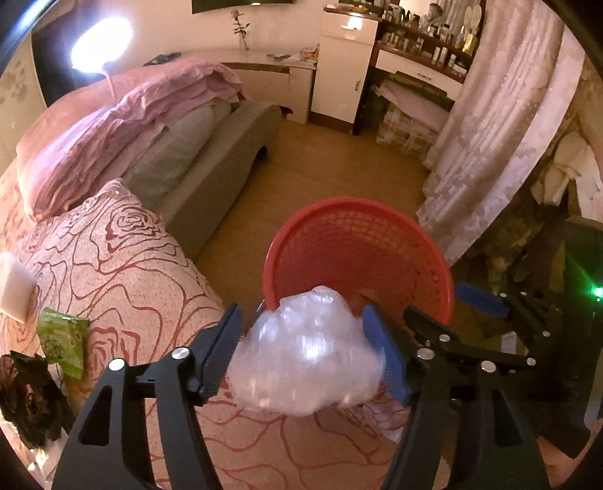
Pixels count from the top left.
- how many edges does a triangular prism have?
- nine
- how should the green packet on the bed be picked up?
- pinch it gently by an edge
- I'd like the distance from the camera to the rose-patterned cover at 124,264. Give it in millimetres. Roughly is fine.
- about 155 millimetres
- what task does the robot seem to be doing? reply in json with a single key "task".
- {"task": "putting crumpled clear plastic into the red basket"}
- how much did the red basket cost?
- can't tell from a photo
